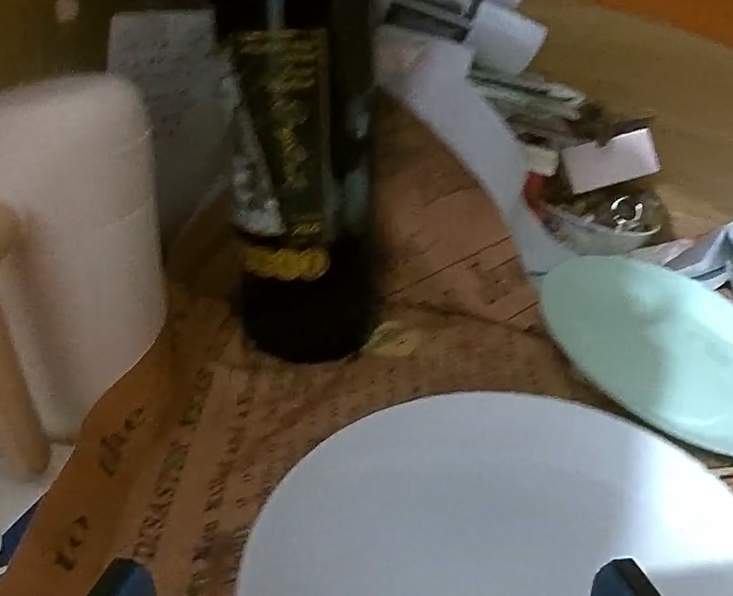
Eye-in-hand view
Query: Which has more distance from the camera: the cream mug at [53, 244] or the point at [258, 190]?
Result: The more distant is the point at [258, 190].
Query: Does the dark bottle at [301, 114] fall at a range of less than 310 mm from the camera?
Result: yes
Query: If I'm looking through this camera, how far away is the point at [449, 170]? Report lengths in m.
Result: 0.295 m or so.
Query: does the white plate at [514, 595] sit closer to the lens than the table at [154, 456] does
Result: yes
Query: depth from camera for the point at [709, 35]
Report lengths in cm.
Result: Looks like 36.8 cm.
